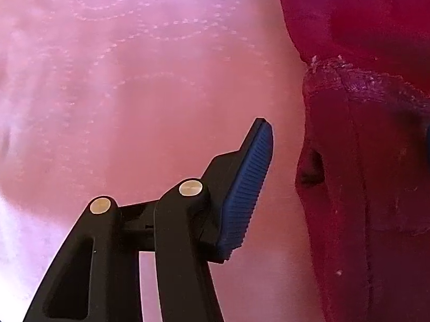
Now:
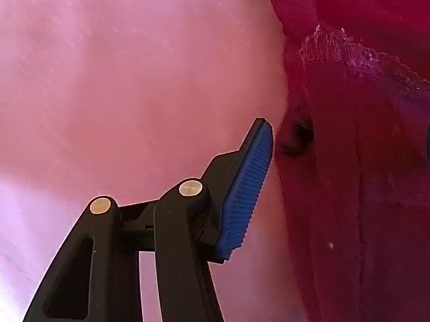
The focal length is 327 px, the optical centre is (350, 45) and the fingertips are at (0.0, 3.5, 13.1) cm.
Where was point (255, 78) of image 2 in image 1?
[277, 109]
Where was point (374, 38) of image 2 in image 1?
[388, 56]
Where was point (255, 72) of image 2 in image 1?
[278, 103]
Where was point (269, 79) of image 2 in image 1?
[290, 108]
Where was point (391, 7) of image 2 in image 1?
[405, 19]
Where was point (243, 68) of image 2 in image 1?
[266, 100]
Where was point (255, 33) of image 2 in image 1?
[277, 64]
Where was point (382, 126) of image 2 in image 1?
[386, 150]
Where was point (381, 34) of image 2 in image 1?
[396, 51]
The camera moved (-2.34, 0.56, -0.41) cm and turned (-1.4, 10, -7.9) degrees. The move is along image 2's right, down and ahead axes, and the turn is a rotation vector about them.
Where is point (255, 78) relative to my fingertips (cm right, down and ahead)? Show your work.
Same point in image 1: (277, 109)
Lens distortion: small
Without the rotation = (277, 109) rotated by (1.4, -10, 7.9) degrees = (206, 89)
Shift in x = 206 - 255 = -49 px
Pixels from centre = 206 - 350 = -144 px
Depth = (focal length · move right - pixels from centre · move ahead) / shift = (327 · (-2.34) - (-144) · (-0.41)) / (-49) = (-765.18 - 59.04) / (-49) = -824.22 / (-49) = 16.8 cm
Right of the camera ≈ -5.1 cm
Down from the camera ≈ 1.8 cm
From the fingertips = (right, down, depth) - fingertips = (-5.1, 1.8, 16.8) - (0.0, 3.5, 13.1) = (-5.1, -1.7, 3.7) cm
Would closing now pinch that exact spot? no
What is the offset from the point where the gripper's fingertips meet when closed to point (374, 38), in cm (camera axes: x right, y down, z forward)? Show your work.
Same point in image 1: (388, 56)
Lens distortion: small
Without the rotation = (388, 56) rotated by (1.4, -10, 7.9) degrees = (330, 49)
Shift in x = 330 - 374 = -44 px
Pixels from centre = 330 - 350 = -20 px
Depth = (focal length · move right - pixels from centre · move ahead) / shift = (327 · (-2.34) - (-20) · (-0.41)) / (-44) = (-765.18 - 8.2) / (-44) = -773.38 / (-44) = 17.6 cm
Right of the camera = (x - centre x) · depth / focal length = (374 - 350) · 17.6 / 327 = 1.3 cm
Down from the camera = (y - centre y) · depth / focal length = (38 - 45) · 17.6 / 327 = -0.4 cm
From the fingertips = (right, down, depth) - fingertips = (1.3, -0.4, 17.6) - (0.0, 3.5, 13.1) = (1.3, -3.9, 4.5) cm
Would closing now pinch that exact spot? no
